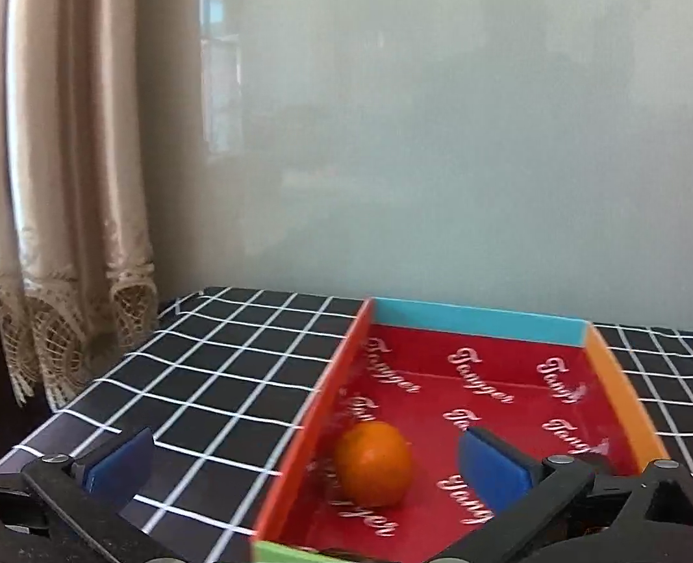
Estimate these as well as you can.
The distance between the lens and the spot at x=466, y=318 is 347 millimeters.
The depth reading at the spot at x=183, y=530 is 205 millimeters.
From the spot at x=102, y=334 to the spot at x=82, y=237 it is 125 millimeters.
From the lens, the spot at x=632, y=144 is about 449 millimeters away.
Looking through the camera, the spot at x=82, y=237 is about 513 millimeters away.
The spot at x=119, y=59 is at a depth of 467 millimeters.
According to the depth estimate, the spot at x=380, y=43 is 484 millimeters from the camera.
